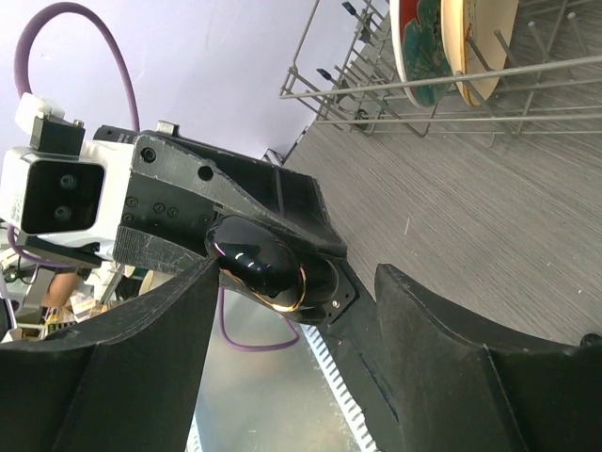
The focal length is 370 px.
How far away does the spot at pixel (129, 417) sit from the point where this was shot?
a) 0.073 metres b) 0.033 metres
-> a) 0.073 metres
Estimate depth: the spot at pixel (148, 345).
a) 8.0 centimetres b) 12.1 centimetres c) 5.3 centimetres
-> a) 8.0 centimetres
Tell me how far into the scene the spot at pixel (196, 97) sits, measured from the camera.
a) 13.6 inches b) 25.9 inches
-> b) 25.9 inches
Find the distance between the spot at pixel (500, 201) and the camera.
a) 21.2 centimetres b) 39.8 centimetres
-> b) 39.8 centimetres
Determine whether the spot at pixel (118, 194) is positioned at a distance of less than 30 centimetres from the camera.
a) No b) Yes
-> b) Yes
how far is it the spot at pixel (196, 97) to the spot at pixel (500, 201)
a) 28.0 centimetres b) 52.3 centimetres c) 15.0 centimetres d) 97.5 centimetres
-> b) 52.3 centimetres
